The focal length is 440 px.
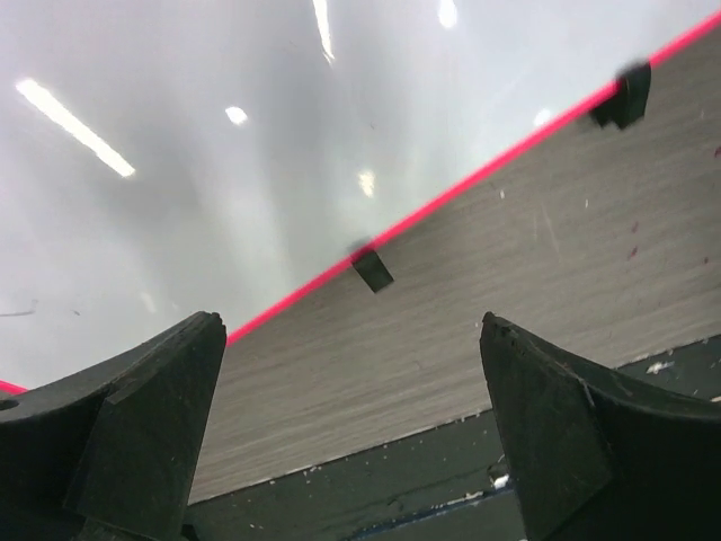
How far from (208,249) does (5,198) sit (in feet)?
0.32

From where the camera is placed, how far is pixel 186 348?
11.8cm

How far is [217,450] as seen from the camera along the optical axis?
280mm

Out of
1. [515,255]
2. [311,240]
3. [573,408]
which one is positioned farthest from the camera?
[515,255]

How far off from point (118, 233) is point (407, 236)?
0.15 metres

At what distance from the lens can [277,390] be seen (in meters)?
0.27

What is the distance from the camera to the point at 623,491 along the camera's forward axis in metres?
0.07

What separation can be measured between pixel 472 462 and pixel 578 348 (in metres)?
0.10

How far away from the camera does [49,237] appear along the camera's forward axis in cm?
21.7

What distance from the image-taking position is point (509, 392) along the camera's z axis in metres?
0.12

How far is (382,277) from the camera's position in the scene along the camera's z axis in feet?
0.82

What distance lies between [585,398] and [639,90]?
19.3 centimetres

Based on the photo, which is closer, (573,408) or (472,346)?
(573,408)

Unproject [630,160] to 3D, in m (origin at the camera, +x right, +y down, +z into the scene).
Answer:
(0.151, -0.063, 0.246)

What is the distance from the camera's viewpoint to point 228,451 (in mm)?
281

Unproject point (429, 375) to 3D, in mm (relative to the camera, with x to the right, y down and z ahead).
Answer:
(42, 64, 273)

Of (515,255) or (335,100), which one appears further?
(515,255)

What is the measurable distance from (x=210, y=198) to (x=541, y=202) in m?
0.18

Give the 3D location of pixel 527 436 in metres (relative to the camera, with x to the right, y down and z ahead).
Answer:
(0.040, 0.040, 0.107)

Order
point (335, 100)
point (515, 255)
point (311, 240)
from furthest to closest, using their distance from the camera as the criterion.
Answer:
point (515, 255) → point (311, 240) → point (335, 100)

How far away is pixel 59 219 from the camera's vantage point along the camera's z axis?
21.4 centimetres

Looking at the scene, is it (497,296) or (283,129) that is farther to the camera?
(497,296)

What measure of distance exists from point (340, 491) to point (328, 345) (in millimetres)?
104
